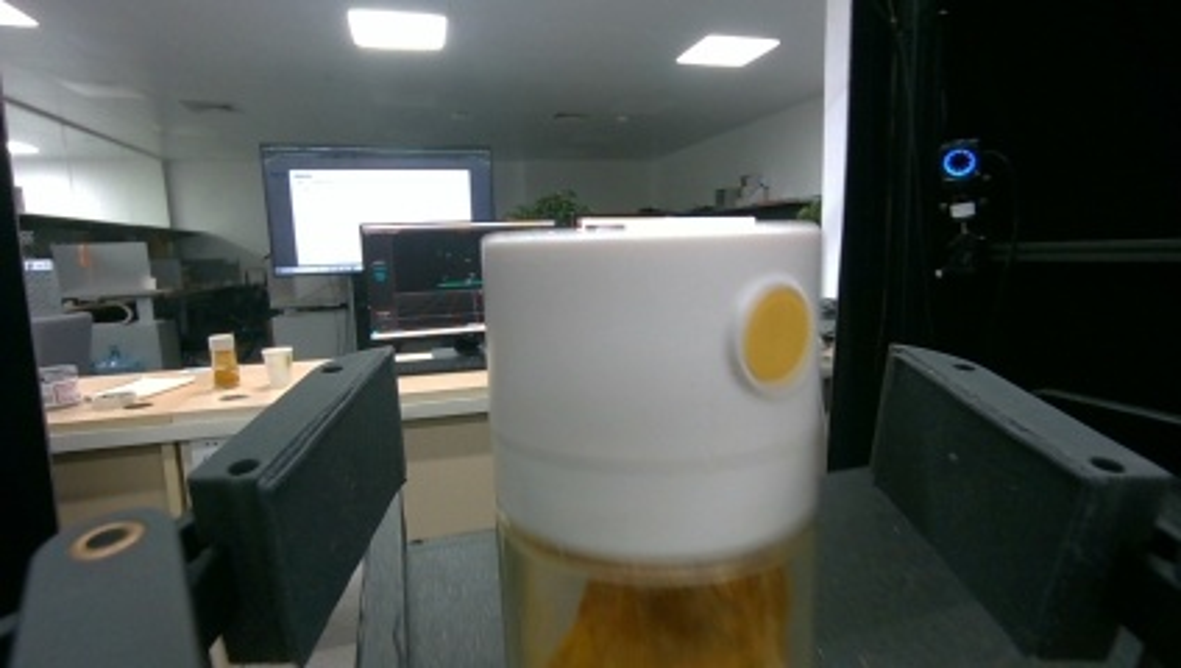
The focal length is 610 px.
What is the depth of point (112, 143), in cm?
504.5
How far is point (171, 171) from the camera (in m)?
5.77
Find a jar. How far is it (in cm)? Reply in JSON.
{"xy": [224, 352], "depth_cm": 165.7}
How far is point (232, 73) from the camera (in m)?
4.37
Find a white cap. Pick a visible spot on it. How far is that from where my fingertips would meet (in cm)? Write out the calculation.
Where the fingertips would meet: pixel (641, 375), depth ≈ 11.4 cm
White cap: pixel (658, 410), depth ≈ 8.2 cm
Forward = object depth − fingertip depth = 8.2 − 11.4 = -3.2 cm
Right of the fingertips ≈ 0.0 cm
Down from the fingertips ≈ 0.3 cm
Straight-line distance = √(forward² + right² + down²) = √((-3.2)² + 0.0² + 0.3²) = 3.2 cm
